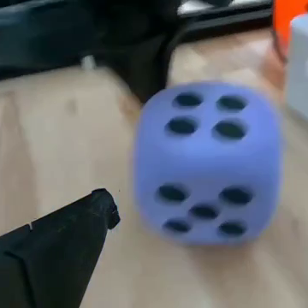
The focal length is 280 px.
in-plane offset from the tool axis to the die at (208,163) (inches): left: 0.1, up: 0.4
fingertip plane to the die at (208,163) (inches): 0.7
